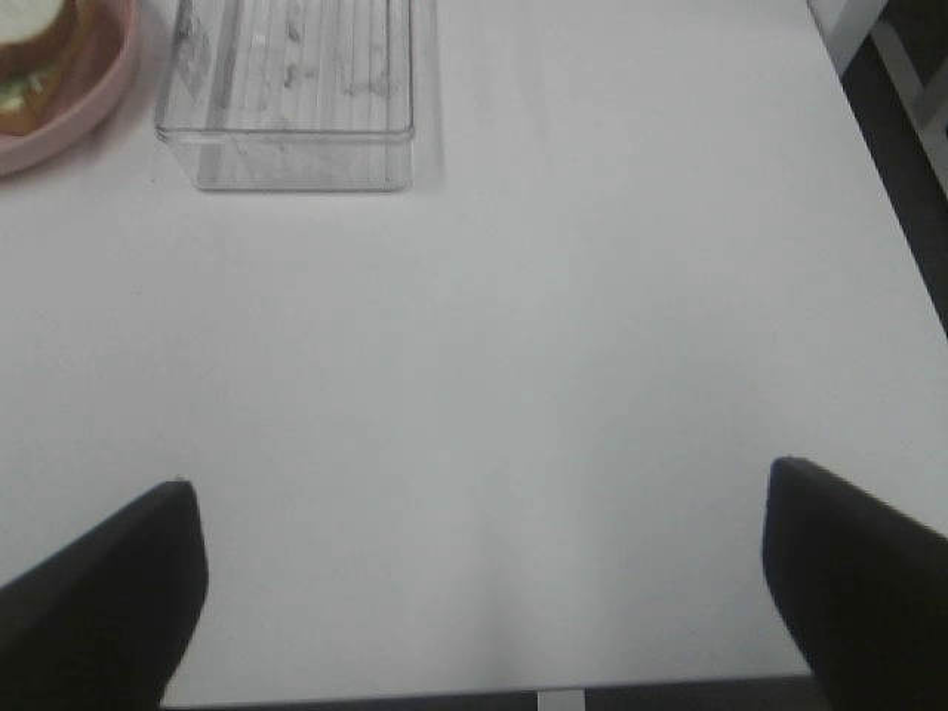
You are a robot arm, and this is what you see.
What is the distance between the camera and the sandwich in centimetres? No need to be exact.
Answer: 43
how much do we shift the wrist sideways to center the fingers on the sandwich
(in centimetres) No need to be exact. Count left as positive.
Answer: 24
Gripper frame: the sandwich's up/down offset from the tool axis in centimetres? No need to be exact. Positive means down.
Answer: -8
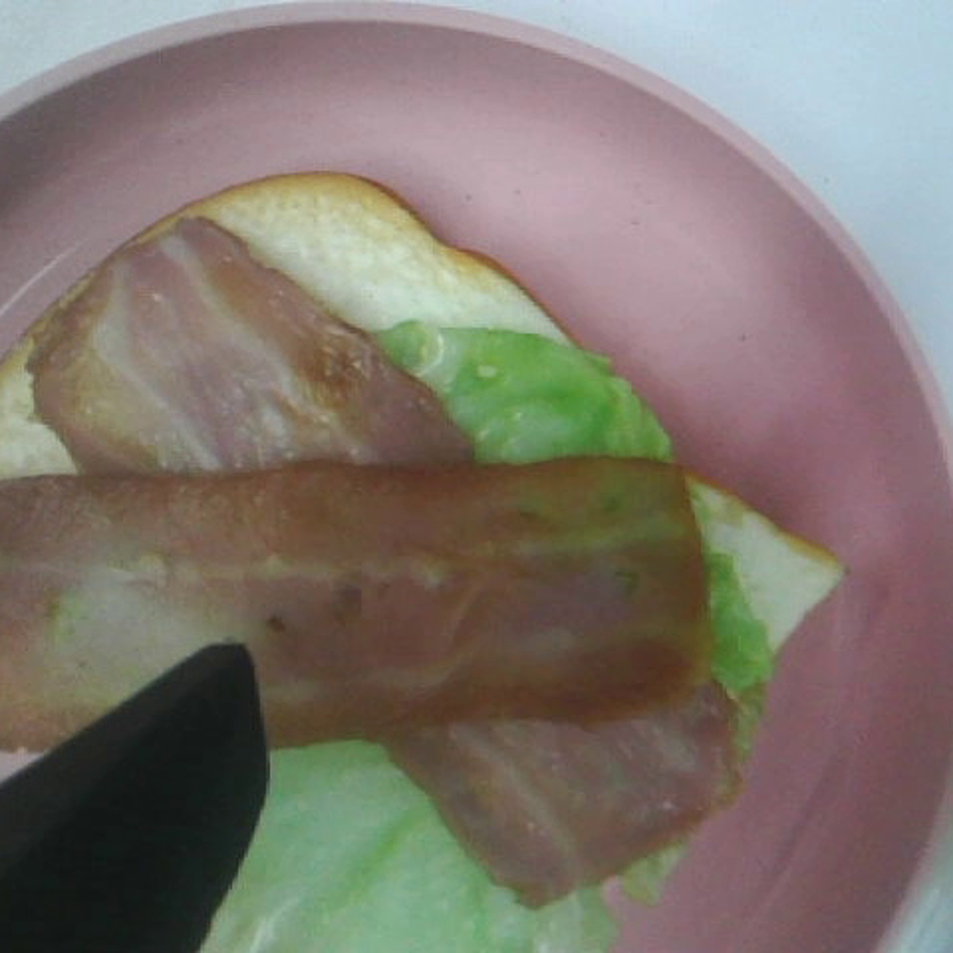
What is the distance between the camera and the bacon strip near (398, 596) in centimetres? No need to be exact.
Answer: 16
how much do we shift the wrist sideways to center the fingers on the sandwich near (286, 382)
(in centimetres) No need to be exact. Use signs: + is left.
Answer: 5
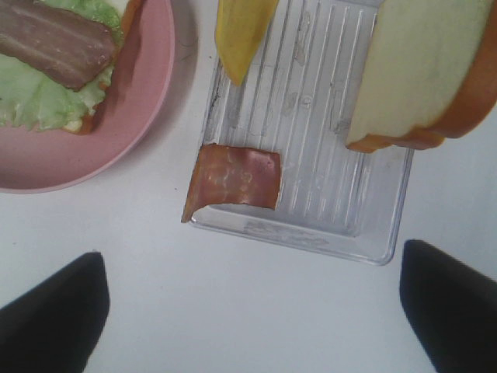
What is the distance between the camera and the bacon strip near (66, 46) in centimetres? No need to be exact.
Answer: 27
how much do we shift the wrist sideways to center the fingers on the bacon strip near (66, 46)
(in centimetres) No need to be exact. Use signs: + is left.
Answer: 12
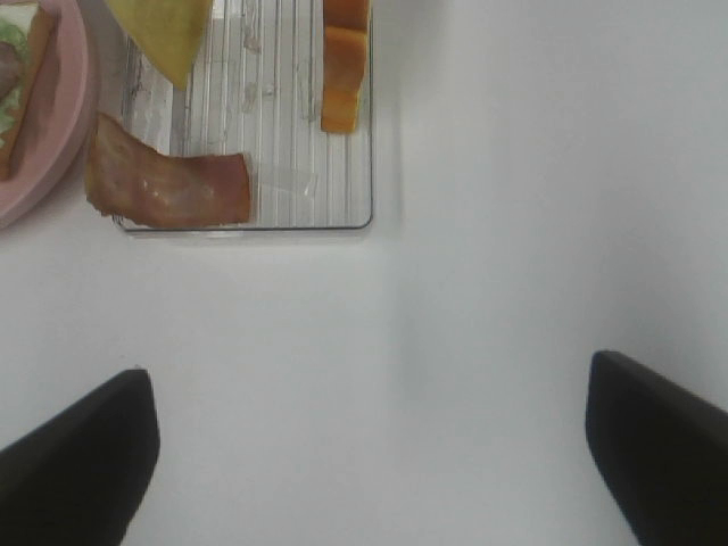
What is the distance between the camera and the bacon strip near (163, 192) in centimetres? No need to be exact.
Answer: 33
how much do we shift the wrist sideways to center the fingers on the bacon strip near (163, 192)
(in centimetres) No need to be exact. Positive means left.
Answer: 11
